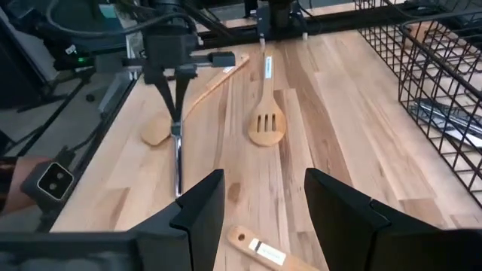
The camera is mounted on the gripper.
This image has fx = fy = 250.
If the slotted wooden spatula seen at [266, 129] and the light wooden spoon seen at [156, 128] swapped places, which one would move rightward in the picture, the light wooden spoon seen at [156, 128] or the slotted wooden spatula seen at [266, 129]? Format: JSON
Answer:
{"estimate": "the light wooden spoon"}
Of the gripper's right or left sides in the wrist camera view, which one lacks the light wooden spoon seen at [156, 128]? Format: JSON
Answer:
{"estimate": "right"}
